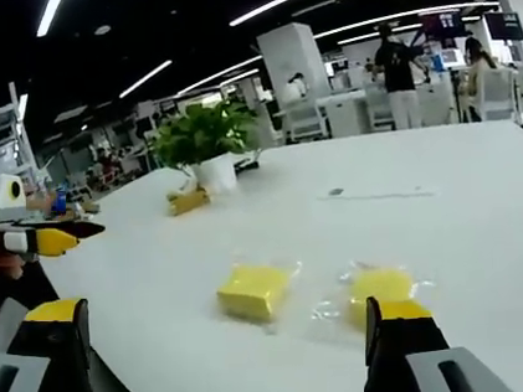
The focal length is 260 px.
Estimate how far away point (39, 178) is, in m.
1.835
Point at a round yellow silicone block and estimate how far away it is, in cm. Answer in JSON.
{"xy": [386, 284], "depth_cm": 25.0}
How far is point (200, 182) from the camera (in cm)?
92.5
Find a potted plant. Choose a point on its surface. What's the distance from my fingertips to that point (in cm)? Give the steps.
Where the fingertips would meet: pixel (248, 293), depth ≈ 12.8 cm
Potted plant: pixel (195, 140), depth ≈ 80.1 cm
Forward = object depth − fingertip depth = 80.1 − 12.8 = 67.3 cm
Right of the fingertips ≈ -10.8 cm
Down from the fingertips ≈ -19.9 cm
Total distance = √(forward² + right² + down²) = √(67.3² + (-10.8)² + (-19.9)²) = 71.0 cm
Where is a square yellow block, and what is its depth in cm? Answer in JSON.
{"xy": [254, 293], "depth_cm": 33.0}
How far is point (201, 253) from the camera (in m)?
0.564
